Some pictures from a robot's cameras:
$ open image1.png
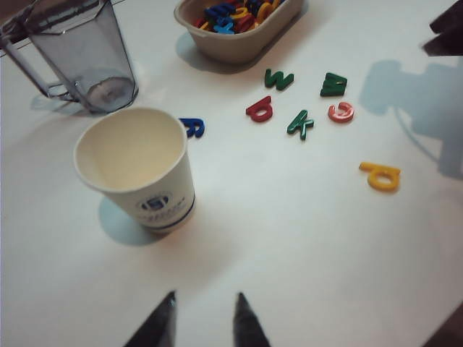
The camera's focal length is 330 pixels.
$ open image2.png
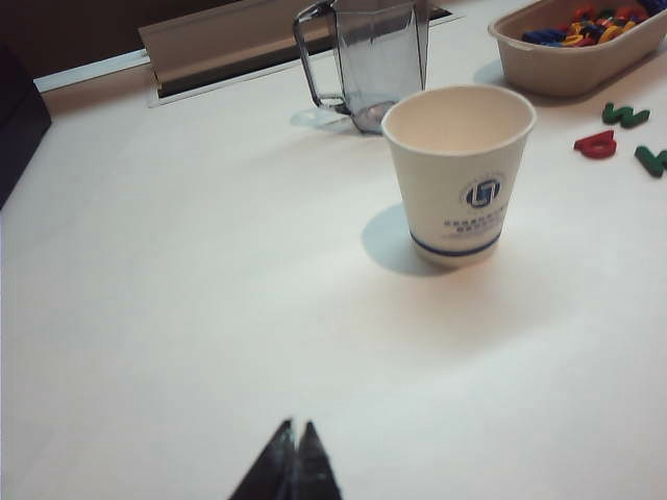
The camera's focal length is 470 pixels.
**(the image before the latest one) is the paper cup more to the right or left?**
Left

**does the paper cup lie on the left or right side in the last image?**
Right

